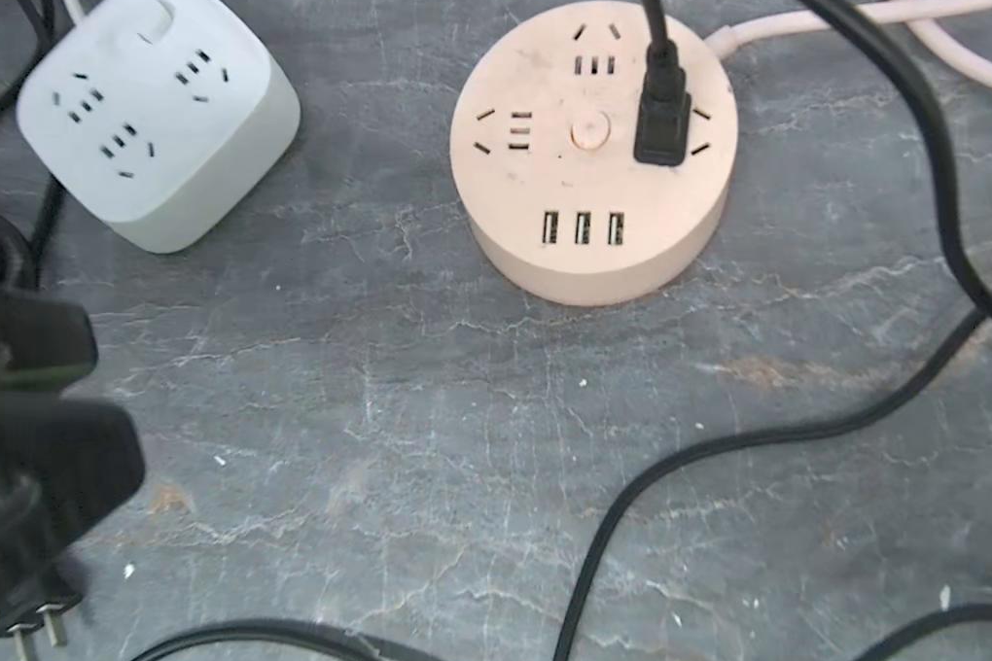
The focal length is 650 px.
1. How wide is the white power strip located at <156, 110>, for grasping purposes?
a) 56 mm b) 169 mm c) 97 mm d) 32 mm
c
